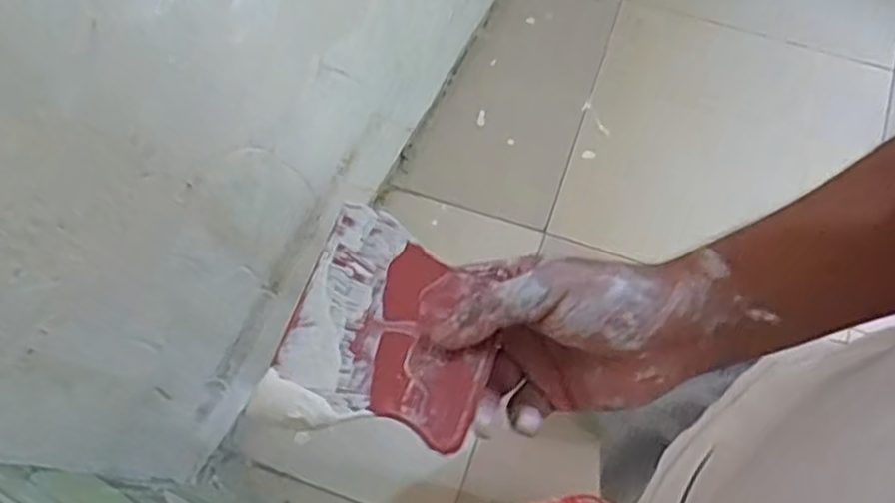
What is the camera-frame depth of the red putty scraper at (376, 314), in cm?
38.3
